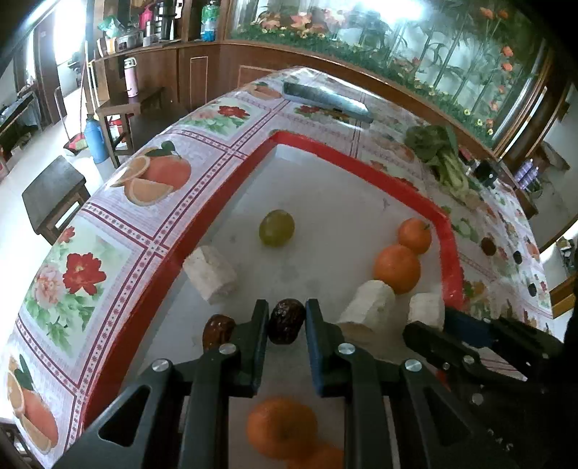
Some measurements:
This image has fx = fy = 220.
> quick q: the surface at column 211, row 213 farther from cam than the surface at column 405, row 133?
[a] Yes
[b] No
[b]
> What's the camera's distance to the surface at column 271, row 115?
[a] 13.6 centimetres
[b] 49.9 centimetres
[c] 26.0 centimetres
[c]
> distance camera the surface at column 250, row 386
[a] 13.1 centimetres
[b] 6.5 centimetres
[b]
